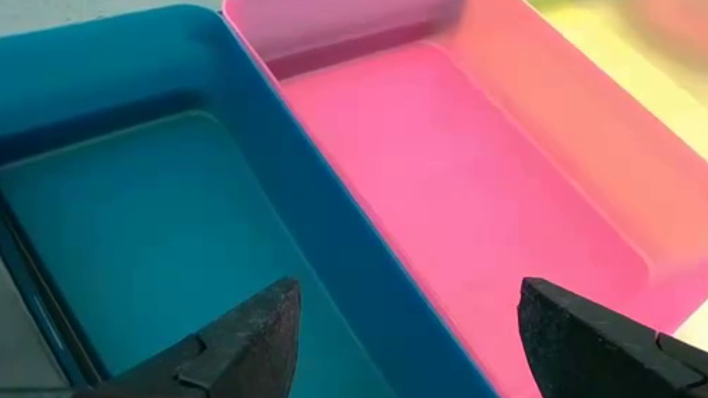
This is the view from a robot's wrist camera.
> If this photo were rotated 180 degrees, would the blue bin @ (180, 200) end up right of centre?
yes
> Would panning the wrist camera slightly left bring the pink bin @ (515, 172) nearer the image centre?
no
